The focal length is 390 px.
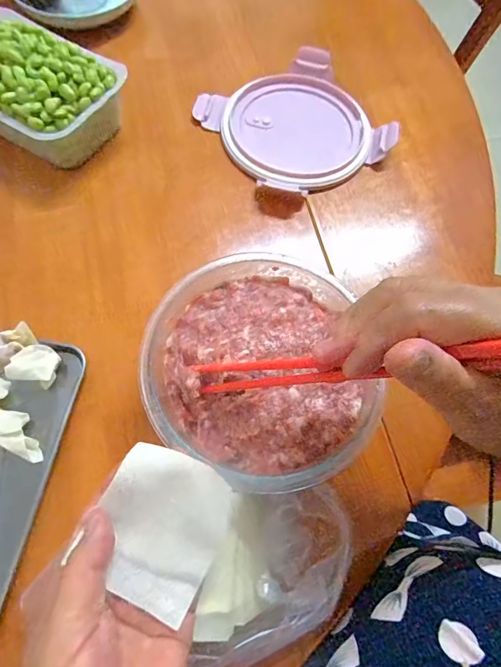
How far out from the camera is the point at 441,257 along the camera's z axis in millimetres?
394

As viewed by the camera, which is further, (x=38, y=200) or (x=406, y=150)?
(x=406, y=150)

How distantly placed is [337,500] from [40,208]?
0.379 meters

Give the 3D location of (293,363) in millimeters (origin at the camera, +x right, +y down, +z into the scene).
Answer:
(27, 19, 247)

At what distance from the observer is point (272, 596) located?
0.255m

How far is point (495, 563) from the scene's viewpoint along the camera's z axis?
237 millimetres

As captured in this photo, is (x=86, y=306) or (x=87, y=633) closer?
(x=87, y=633)

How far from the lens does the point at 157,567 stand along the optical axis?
0.689 feet

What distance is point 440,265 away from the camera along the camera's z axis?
0.390 m

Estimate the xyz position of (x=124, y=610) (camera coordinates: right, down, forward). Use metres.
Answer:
(-0.065, 0.144, 0.202)

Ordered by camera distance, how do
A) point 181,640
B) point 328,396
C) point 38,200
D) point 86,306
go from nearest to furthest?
1. point 181,640
2. point 328,396
3. point 86,306
4. point 38,200

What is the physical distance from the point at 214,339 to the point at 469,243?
0.292m

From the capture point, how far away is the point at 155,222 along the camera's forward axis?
391 millimetres

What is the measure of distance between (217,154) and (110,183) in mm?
117

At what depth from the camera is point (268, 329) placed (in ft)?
0.935

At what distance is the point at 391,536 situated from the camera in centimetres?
29.4

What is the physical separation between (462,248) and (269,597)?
0.360 m

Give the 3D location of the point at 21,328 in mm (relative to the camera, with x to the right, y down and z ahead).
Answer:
(-181, -4, 308)

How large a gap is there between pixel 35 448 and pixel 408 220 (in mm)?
400

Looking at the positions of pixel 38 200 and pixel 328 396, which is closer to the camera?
pixel 328 396

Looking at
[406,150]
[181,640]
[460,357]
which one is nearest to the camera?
[460,357]

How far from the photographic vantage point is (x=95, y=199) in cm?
39.1

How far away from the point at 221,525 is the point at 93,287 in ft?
0.783
